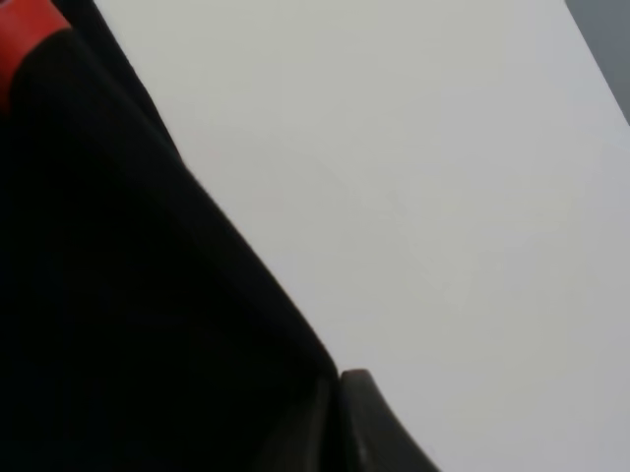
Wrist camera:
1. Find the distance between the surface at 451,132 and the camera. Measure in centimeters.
Roughly 24.7 centimeters.
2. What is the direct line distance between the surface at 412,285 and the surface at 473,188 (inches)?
Somewhere around 2.0 inches.
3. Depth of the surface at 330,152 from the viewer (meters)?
Estimated at 0.221 meters.
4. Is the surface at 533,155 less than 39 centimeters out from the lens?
yep
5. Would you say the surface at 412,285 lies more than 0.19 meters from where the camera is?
yep
